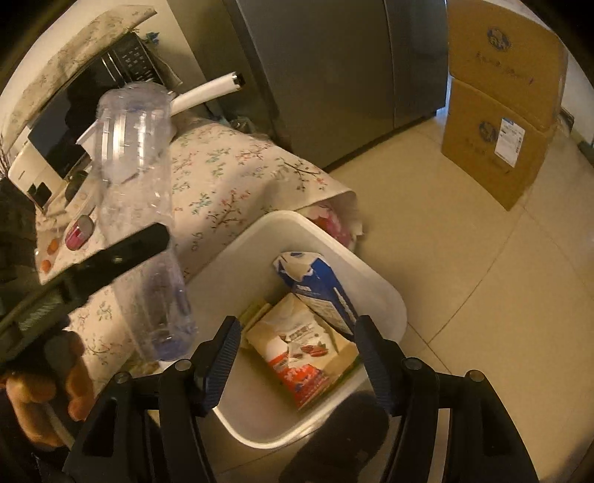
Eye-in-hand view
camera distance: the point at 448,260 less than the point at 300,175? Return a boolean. False
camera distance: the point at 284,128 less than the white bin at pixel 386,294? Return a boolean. False
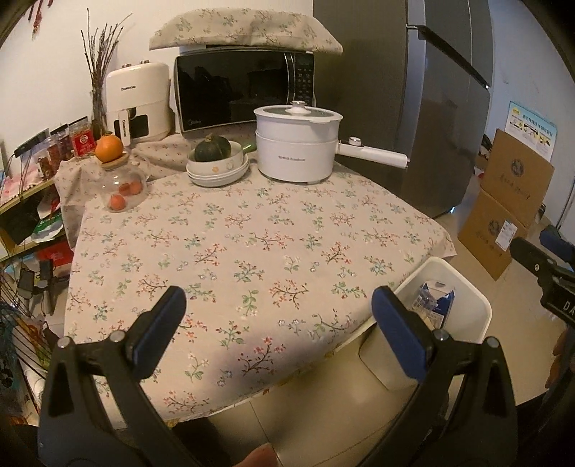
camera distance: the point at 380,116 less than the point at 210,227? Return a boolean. False
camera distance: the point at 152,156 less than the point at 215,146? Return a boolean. False
